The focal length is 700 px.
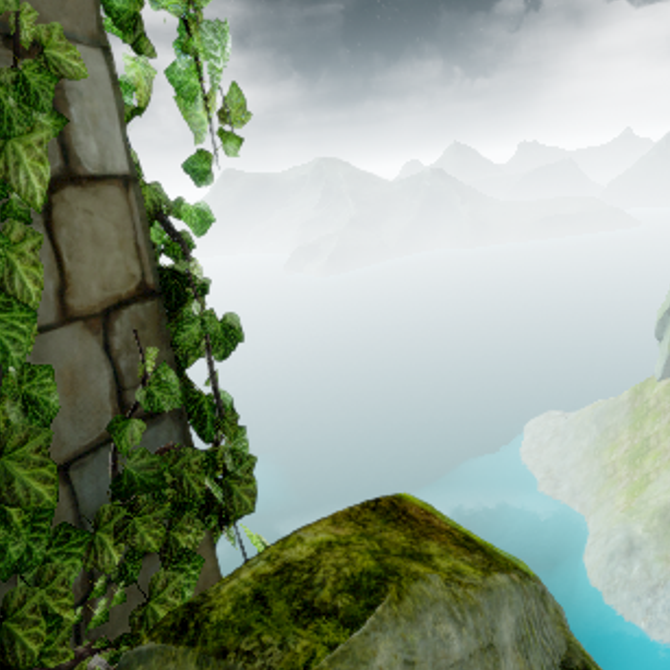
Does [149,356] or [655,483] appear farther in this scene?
[655,483]

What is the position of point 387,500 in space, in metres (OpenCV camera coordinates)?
(0.16, 0.44, 1.91)

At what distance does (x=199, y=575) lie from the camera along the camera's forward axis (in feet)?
7.76

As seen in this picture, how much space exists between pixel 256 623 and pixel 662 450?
81702mm

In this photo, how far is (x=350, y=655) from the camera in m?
1.23

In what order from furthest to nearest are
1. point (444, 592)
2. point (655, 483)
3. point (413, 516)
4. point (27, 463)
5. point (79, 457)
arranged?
point (655, 483) > point (79, 457) > point (413, 516) > point (27, 463) > point (444, 592)

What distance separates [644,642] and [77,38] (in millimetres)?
67335

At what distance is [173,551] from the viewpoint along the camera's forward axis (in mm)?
2213

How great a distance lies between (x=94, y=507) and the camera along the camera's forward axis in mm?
1999

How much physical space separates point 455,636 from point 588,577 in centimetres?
7379

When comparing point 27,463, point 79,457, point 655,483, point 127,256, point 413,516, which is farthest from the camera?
point 655,483

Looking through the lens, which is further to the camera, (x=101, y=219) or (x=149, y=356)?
(x=101, y=219)

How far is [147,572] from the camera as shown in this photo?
216 cm

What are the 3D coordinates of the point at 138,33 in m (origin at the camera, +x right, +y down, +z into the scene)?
(-0.56, -0.90, 2.14)

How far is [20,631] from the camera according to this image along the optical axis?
5.54 feet

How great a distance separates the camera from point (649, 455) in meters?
74.7

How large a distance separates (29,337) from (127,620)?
2.99 feet

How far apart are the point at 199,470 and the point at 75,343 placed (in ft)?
1.62

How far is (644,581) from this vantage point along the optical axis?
199ft

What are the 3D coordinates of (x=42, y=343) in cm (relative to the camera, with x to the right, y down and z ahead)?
(-71, 2, 187)

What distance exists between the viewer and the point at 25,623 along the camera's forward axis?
1.70 m

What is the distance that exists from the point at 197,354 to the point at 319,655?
1.13 metres

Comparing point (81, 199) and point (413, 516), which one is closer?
point (413, 516)
